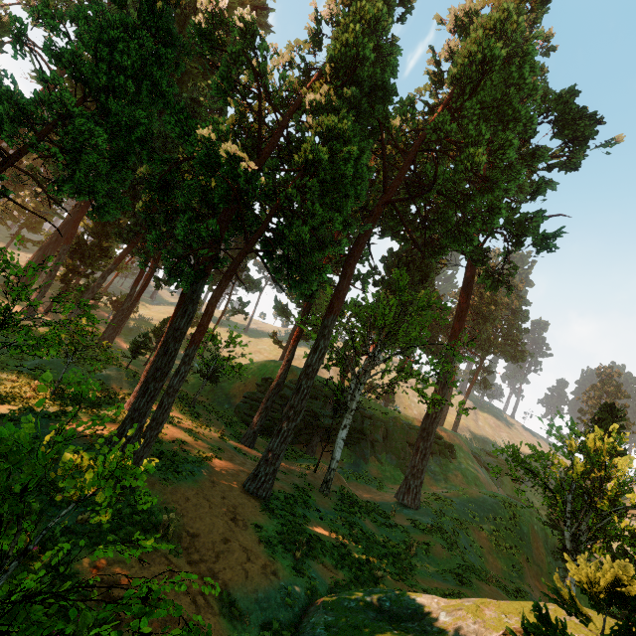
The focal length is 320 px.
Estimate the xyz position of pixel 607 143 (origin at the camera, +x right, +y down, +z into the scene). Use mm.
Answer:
(23471, -14131, 25766)

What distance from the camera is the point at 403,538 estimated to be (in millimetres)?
20828

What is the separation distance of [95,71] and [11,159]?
225 inches

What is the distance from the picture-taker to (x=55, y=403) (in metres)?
18.4

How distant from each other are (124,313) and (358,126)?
102ft

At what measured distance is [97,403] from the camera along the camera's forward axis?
20.2 meters

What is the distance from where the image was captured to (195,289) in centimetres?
1673

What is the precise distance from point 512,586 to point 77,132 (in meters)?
39.0

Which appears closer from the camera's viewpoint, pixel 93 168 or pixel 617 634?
pixel 617 634

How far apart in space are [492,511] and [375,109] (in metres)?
33.8

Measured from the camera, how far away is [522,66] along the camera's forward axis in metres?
20.3

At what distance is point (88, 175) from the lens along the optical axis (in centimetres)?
1585

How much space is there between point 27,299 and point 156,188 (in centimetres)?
987

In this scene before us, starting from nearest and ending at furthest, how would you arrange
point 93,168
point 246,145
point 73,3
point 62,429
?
point 62,429 → point 93,168 → point 246,145 → point 73,3

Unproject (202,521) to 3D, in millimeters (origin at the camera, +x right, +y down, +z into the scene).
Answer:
(-4585, 8048, 12594)

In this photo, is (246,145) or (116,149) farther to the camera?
(246,145)

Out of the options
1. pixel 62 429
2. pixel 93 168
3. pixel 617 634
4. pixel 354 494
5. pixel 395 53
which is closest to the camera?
pixel 62 429

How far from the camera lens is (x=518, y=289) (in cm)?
6353

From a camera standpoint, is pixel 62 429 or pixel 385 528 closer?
pixel 62 429

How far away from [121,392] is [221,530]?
17.9 meters

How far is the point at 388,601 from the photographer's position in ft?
33.5

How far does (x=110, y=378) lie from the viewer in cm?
2639

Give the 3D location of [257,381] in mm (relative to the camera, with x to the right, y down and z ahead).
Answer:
(-7373, 7739, 39000)
